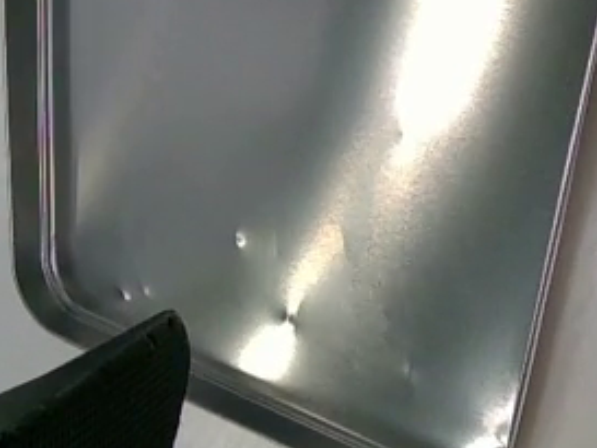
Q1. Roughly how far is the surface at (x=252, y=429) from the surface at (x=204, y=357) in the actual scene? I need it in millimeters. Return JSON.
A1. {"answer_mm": 28}

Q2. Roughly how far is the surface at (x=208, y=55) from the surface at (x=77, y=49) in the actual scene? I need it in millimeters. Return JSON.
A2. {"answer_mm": 53}

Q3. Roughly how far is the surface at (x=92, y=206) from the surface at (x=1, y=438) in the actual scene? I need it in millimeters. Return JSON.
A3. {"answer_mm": 207}

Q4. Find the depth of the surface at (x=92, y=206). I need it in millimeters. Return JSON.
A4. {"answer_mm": 298}

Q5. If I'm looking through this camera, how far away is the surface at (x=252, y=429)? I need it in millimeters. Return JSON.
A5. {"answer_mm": 279}

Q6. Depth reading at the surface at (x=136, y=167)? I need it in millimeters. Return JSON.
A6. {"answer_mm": 280}

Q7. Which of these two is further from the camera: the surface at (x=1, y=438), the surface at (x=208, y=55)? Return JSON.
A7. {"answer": "surface at (x=208, y=55)"}

